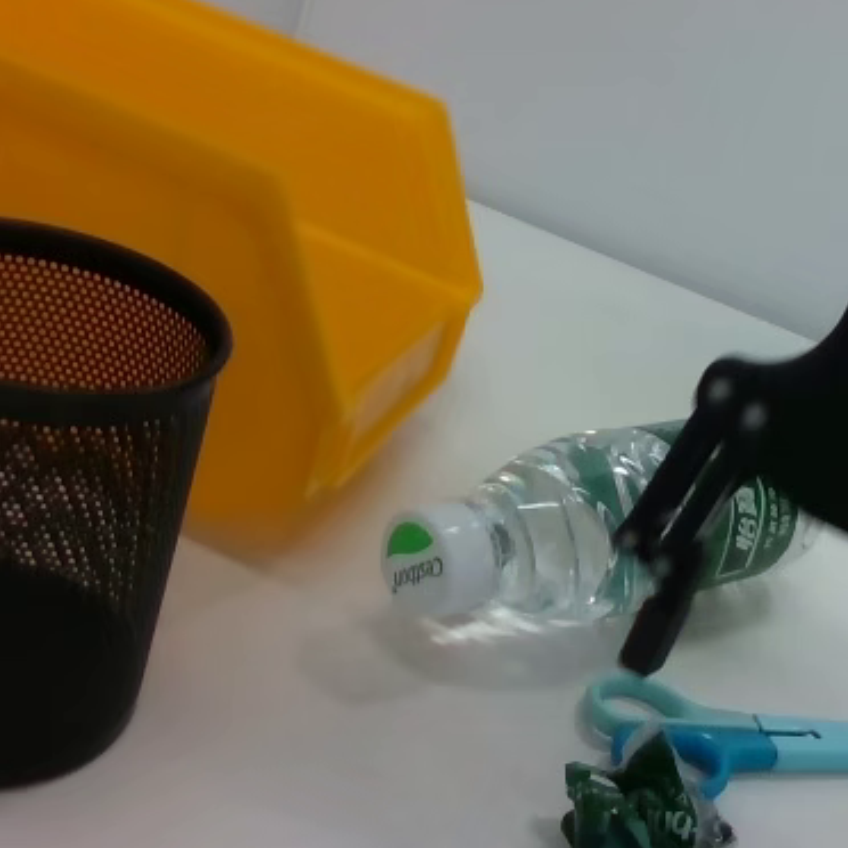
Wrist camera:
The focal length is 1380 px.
1. In the wrist camera image, does the pen holder at pixel (19, 390) need to be moved right or left to be at the scissors at pixel (723, 739)?
right
2. Does the bottle cap at pixel (438, 557) have a width larger than 6 centimetres?
no
3. Direction check: does moving the bottle cap at pixel (438, 557) to the pen holder at pixel (19, 390) mean going left or right in the image?
left
4. To bring the scissors at pixel (723, 739) over to the pen holder at pixel (19, 390), does the robot need to move it down or up in the image?
up
5. If a person carried the scissors at pixel (723, 739) to the pen holder at pixel (19, 390), would they be moving it farther from the camera or closer to the camera?
closer
6. If someone slid the scissors at pixel (723, 739) over to the bottle cap at pixel (438, 557), would it travel up or down in the frame?
up
